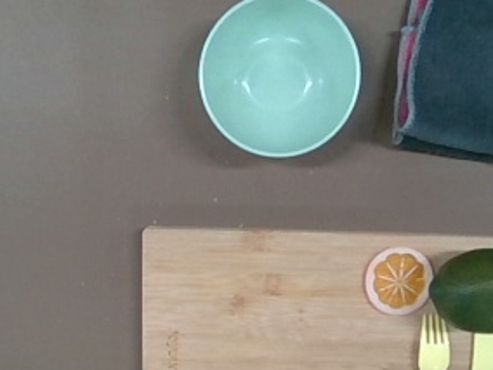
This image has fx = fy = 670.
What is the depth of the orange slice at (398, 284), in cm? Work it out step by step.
Real size ≈ 5.7 cm
Edge pixels: (398, 247), (398, 315)
Size in pixels = 315 − 247 = 68 px
Distance = focal length × real size / size in pixels = 670 × 5.7 / 68 = 56.2 cm
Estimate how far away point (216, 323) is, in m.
0.571
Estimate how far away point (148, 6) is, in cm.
54.5
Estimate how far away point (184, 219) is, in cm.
57.2
